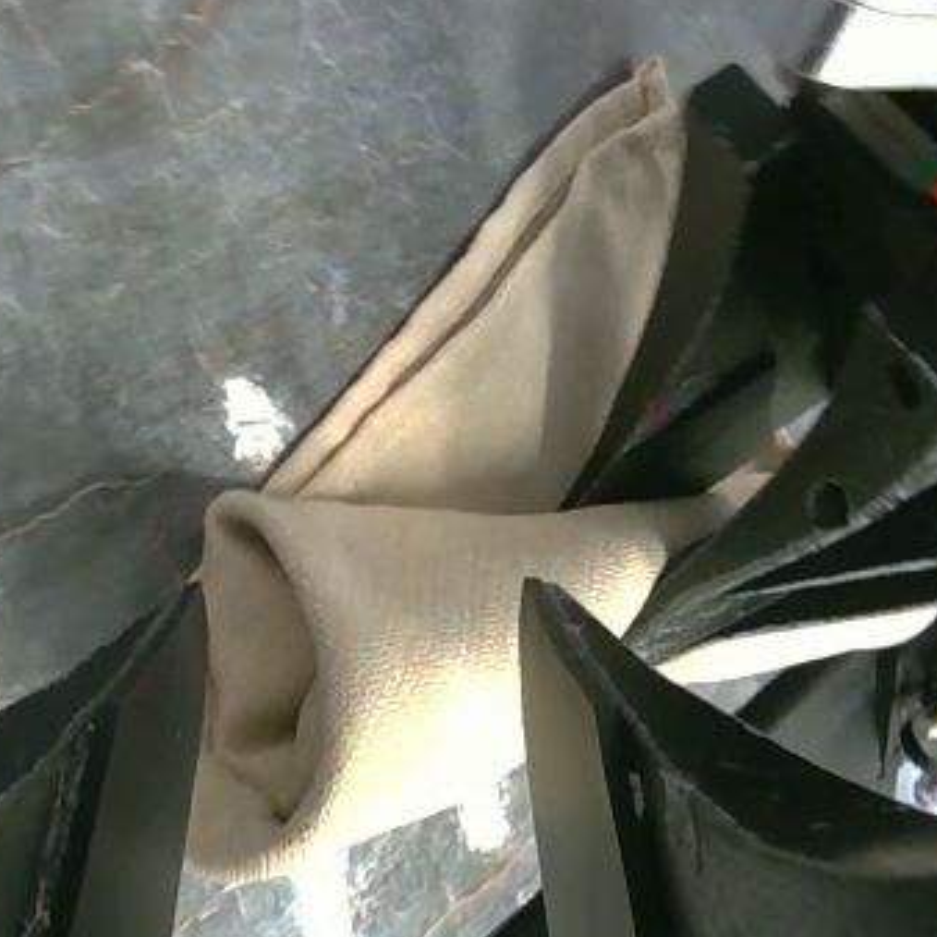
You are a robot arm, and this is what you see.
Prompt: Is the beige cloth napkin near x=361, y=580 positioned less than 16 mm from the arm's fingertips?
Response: No

